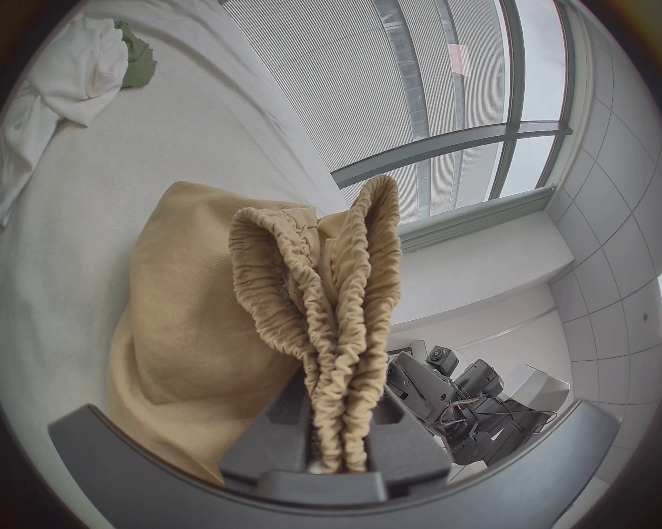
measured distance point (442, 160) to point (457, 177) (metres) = 0.270
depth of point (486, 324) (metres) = 1.822
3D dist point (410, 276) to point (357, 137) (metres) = 1.471
